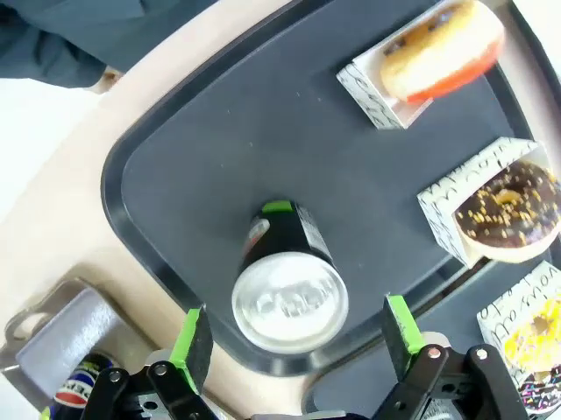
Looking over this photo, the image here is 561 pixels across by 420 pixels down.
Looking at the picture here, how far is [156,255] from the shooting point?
250mm

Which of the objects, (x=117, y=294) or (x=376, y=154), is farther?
(x=117, y=294)

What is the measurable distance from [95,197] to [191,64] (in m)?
0.135

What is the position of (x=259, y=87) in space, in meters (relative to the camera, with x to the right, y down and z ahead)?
(-0.015, -0.091, 0.217)

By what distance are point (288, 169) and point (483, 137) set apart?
0.559 feet

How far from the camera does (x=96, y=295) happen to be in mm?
259

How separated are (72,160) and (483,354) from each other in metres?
0.299

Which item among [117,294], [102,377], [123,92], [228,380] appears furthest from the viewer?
[228,380]

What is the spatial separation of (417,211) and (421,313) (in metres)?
0.104

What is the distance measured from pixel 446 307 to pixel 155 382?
0.916 ft

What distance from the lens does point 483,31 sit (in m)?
0.118

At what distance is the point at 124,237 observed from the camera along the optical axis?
0.778 feet

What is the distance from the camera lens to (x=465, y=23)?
12.1cm

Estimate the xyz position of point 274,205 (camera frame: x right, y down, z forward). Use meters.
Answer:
(-0.004, -0.007, 0.230)

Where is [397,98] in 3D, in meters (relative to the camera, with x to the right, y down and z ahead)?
(0.068, -0.067, 0.167)

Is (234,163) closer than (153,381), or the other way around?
(153,381)

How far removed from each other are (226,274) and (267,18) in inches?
7.94

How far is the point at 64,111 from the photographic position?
920 millimetres

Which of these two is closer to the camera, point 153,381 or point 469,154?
point 153,381

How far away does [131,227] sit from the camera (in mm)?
242

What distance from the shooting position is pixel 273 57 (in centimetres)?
21.0

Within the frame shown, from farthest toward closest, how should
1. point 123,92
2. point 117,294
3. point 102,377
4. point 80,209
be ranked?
point 117,294, point 80,209, point 123,92, point 102,377

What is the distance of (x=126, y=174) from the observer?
0.231 metres
